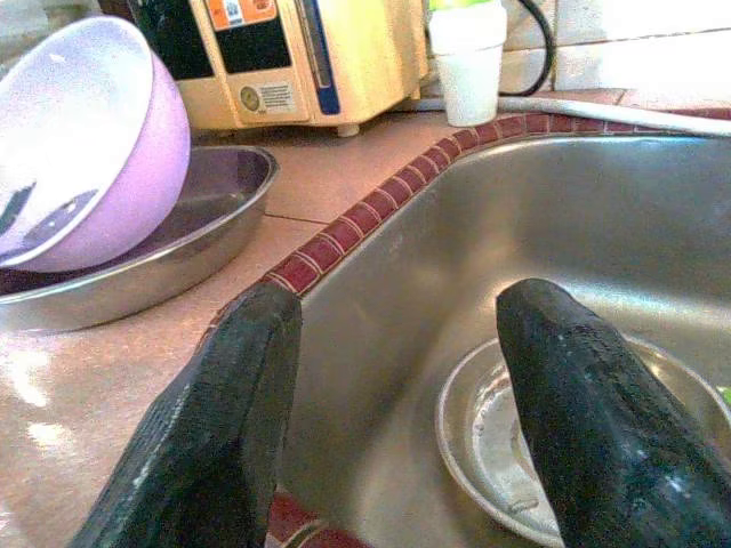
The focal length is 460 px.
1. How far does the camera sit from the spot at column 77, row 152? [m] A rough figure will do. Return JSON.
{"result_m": 0.28}
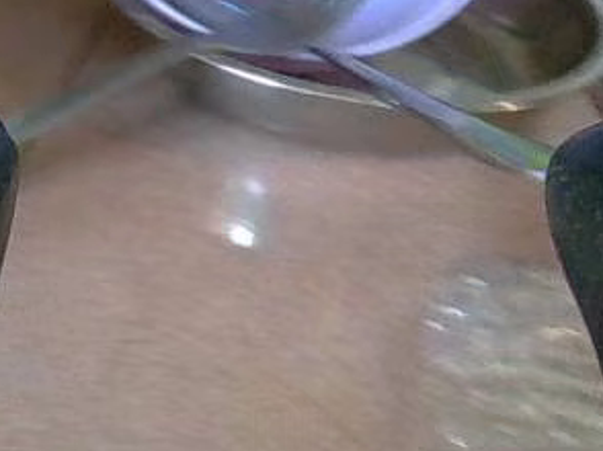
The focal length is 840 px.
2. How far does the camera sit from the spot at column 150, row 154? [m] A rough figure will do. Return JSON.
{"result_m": 0.24}
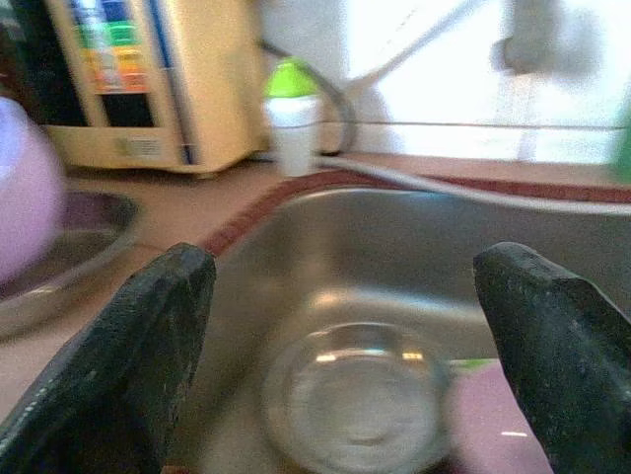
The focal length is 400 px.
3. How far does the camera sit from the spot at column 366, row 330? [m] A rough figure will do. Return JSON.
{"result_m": 0.38}
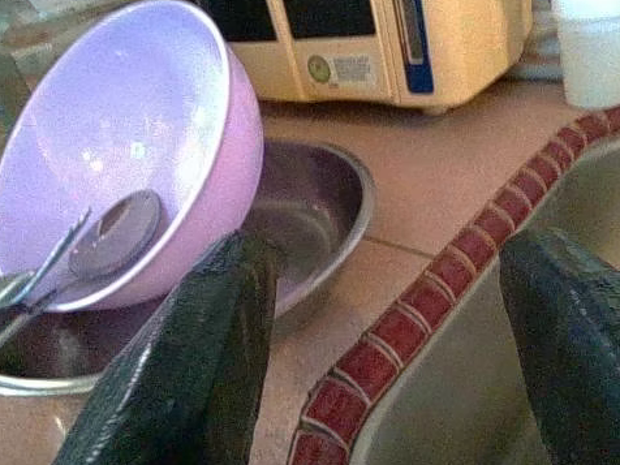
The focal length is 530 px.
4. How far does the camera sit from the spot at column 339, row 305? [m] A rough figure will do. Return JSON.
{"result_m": 0.21}
